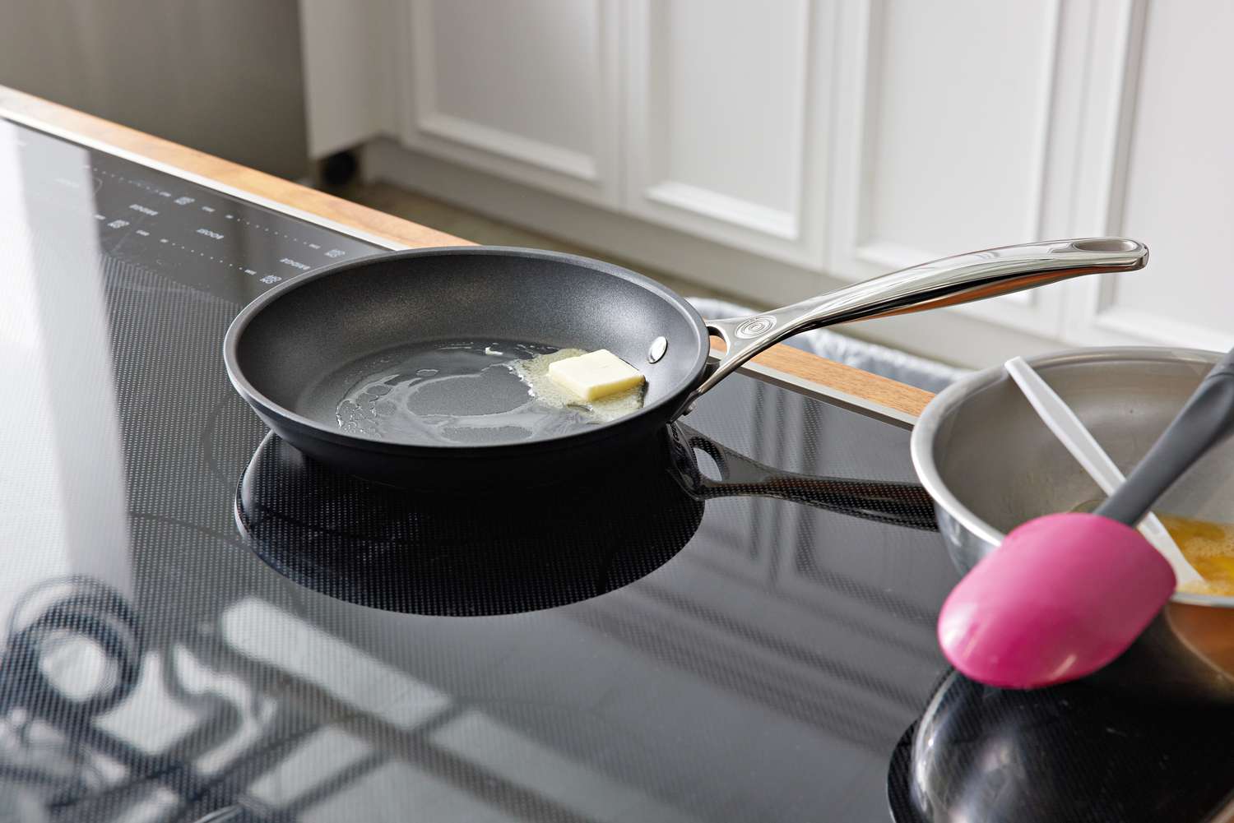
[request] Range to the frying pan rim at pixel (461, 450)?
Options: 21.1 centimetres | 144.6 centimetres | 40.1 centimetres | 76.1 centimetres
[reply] 76.1 centimetres
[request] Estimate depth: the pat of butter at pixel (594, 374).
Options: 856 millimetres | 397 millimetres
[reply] 856 millimetres
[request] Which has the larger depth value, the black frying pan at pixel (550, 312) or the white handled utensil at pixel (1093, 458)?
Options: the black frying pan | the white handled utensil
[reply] the black frying pan
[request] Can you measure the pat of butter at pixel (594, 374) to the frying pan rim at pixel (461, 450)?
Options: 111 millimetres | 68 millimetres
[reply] 111 millimetres
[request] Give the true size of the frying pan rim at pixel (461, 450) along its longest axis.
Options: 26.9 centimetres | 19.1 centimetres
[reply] 19.1 centimetres
